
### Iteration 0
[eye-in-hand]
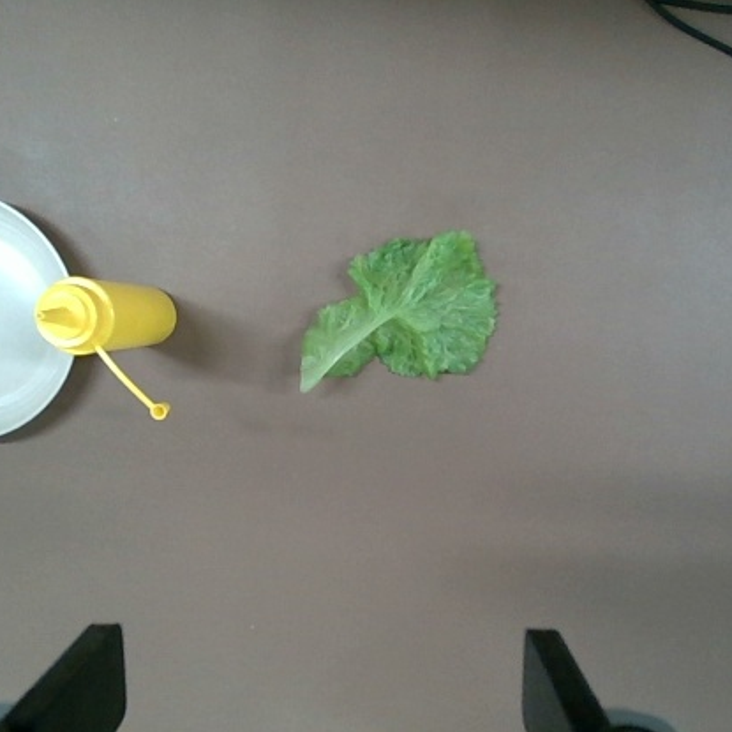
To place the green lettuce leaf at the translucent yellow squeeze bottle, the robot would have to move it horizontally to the left in the image.

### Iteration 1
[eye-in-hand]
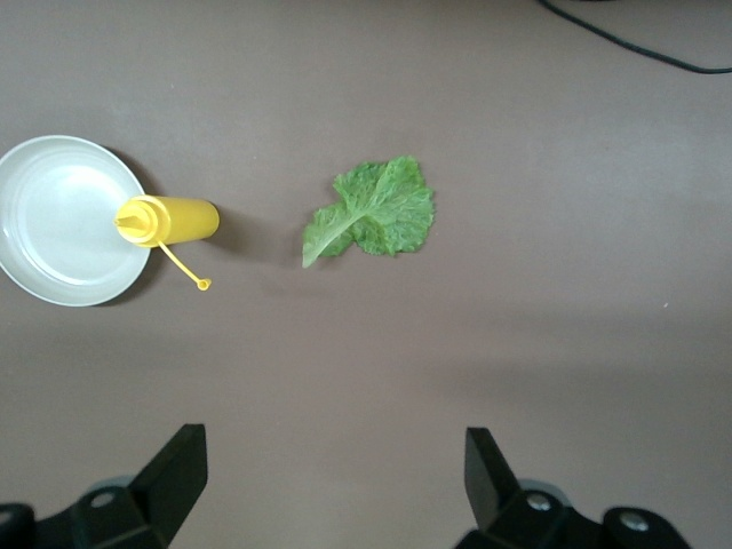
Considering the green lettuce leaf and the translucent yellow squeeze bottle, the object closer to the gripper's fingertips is the translucent yellow squeeze bottle.
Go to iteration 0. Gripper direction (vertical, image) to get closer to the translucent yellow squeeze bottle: up.
